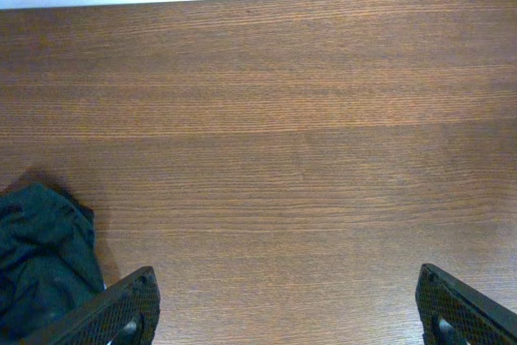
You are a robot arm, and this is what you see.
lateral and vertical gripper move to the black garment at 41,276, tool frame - 23 cm left, 14 cm down.
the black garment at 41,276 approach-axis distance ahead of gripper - 15 cm.
